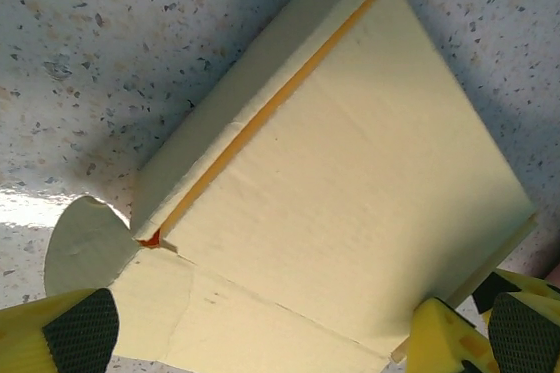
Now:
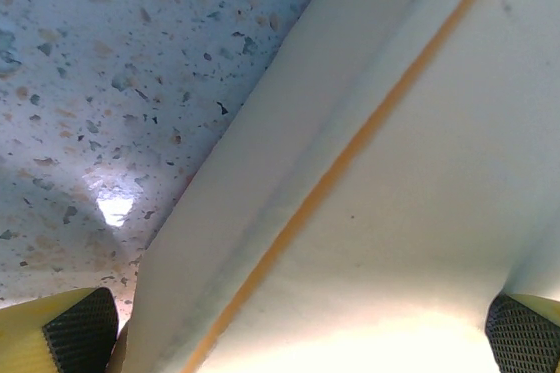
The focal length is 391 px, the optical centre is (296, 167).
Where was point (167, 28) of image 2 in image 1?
[158, 54]
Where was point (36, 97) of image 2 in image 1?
[78, 93]
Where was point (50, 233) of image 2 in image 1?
[77, 180]
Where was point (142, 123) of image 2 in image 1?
[140, 111]
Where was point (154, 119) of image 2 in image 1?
[148, 109]
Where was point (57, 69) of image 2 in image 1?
[92, 77]
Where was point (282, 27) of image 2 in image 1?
[228, 55]
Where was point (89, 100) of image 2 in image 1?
[109, 96]
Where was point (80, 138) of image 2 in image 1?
[102, 119]
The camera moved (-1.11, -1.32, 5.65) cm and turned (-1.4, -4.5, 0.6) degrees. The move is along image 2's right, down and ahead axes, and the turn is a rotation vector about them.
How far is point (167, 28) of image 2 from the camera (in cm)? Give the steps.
Same point in image 1: (158, 54)
Lens distortion: small
Without the rotation = (158, 54) rotated by (1.4, 4.5, -0.6) degrees = (190, 48)
Shift in x = 190 - 167 = 23 px
Pixels from centre = 190 - 296 = -106 px
Depth = (focal length * move right - pixels from centre * move ahead) / shift = (391 * (-1.11) - (-106) * 5.65) / 23 = (-434.01 - (-598.9)) / 23 = 164.89 / 23 = 7.2 cm
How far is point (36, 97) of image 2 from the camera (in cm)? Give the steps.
Same point in image 1: (78, 93)
Lens distortion: small
Without the rotation = (78, 93) rotated by (1.4, 4.5, -0.6) degrees = (115, 88)
Shift in x = 115 - 36 = 79 px
Pixels from centre = 115 - 296 = -181 px
Depth = (focal length * move right - pixels from centre * move ahead) / shift = (391 * (-1.11) - (-181) * 5.65) / 79 = (-434.01 - (-1022.65)) / 79 = 588.64 / 79 = 7.5 cm
